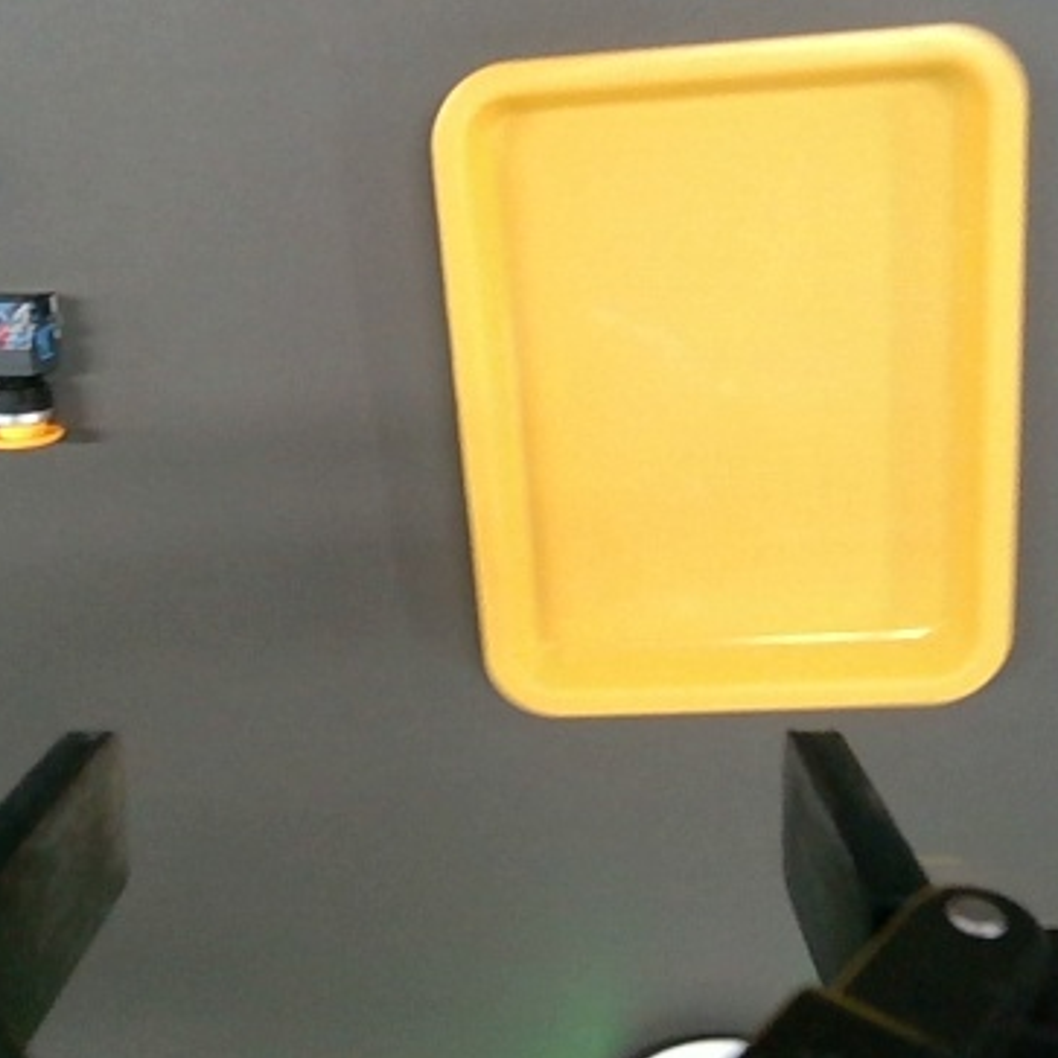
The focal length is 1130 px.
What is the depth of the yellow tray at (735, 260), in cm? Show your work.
True span ≈ 33.3 cm
Edges: (726, 44), (754, 708)
Span in the image = √((754 - 726)² + (708 - 44)²) = 665 px
Distance from the camera = focal length × true span / span in the image = 1130 × 33.3 / 665 = 56.6 cm
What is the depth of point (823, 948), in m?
0.127
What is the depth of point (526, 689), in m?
0.596
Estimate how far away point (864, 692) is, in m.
0.579
